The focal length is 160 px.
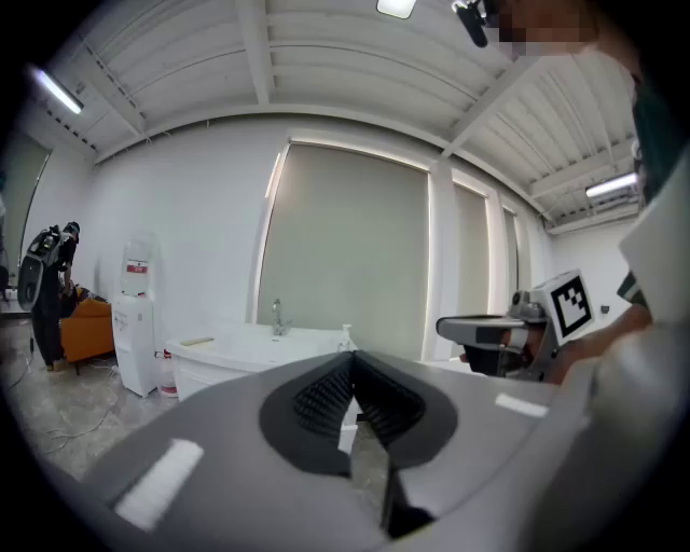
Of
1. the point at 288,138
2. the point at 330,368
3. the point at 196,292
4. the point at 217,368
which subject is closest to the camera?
the point at 330,368

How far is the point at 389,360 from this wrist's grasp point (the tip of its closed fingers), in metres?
0.030

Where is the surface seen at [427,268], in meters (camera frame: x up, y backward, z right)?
(0.064, -1.496, 0.776)

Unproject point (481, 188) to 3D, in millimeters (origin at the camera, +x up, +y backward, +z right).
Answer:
(1153, -1629, 1753)

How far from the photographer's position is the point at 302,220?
1309 mm

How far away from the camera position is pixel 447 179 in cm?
144.8

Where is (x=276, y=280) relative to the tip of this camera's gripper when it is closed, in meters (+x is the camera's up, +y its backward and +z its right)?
(0.010, -1.129, -0.581)

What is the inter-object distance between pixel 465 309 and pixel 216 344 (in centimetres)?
217.6

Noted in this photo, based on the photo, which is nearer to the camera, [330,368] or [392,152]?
[330,368]

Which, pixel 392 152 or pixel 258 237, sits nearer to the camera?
pixel 258 237

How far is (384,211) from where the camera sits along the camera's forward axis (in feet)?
4.768

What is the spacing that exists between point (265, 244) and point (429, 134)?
6.215ft

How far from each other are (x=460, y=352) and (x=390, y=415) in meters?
1.979

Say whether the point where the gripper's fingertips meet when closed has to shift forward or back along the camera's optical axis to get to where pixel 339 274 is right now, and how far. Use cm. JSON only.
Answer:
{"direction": "forward", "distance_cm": 122.4}

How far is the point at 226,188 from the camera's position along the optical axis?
1054 millimetres

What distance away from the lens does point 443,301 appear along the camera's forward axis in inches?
51.82

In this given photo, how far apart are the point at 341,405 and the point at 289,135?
1951mm

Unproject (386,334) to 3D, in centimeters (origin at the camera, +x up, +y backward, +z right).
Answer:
(-52.7, -137.3, 34.0)

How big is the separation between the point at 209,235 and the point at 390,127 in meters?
1.903

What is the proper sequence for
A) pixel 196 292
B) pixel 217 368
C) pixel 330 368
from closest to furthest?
pixel 330 368 → pixel 217 368 → pixel 196 292

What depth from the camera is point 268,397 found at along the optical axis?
4.9 centimetres

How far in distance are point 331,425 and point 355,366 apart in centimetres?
3.8

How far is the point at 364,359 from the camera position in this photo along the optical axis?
89mm

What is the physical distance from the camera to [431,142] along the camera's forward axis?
4.315 feet

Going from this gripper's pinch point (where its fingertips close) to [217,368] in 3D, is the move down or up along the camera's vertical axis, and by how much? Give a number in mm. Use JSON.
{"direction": "down", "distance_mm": 357}

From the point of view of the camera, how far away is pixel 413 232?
4.908ft

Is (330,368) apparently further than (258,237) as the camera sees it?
No
